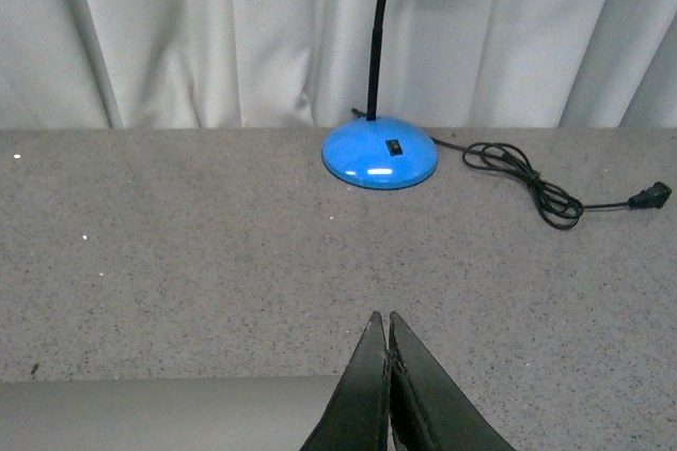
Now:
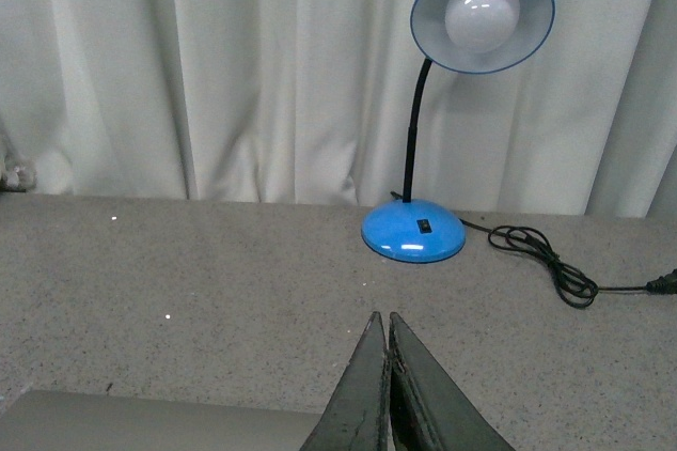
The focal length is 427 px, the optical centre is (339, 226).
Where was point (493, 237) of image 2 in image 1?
[468, 156]
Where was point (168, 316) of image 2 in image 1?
[101, 274]
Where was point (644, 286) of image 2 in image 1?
[626, 202]
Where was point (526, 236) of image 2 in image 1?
[504, 153]
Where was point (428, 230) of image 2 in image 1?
[399, 151]
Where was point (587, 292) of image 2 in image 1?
[572, 212]
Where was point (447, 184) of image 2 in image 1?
[415, 97]
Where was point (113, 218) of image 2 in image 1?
[16, 156]
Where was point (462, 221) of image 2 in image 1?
[433, 140]
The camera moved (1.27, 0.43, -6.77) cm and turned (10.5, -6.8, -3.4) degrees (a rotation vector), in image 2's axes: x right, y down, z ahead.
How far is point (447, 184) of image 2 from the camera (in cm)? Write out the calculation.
Match in image 1: (415, 97)
Lens distortion: small
Corrected for the turn = (415, 97) rotated by (-10.5, 6.8, 3.4) degrees = (470, 182)
Disparity in x = 470 - 447 = 23 px
Pixels from centre = 470 - 339 = 131 px
Depth = (focal length × move right - pixels from centre × move ahead) / disparity = (427 × 1.27 - 131 × (-6.77)) / 23 = (542.29 - (-886.87)) / 23 = 1429.16 / 23 = 62.1 cm
